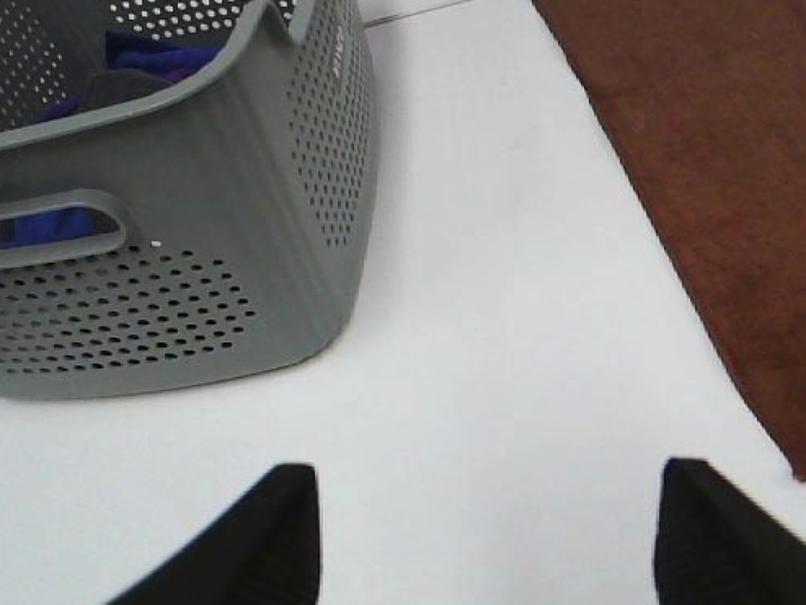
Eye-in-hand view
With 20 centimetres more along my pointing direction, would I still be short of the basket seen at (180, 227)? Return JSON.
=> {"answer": true}
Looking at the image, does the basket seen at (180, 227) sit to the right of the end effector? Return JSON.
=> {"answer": false}
